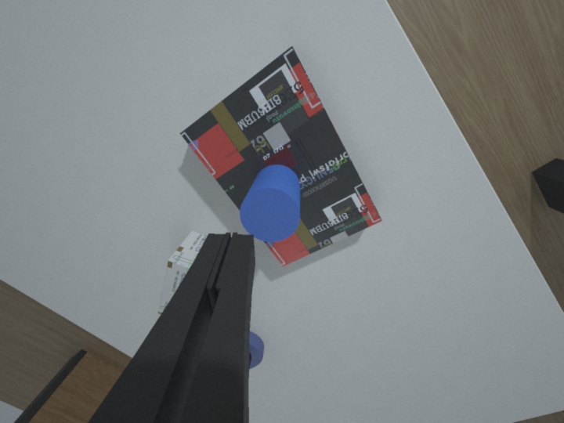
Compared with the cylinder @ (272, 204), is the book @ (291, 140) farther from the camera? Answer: yes
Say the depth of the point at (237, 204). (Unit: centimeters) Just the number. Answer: 26.9
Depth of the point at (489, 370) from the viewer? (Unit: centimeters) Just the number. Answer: 41.0
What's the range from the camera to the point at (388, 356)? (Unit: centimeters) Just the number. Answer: 41.3
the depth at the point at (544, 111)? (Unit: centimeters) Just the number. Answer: 102.8
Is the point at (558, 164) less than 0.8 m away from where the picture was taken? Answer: no
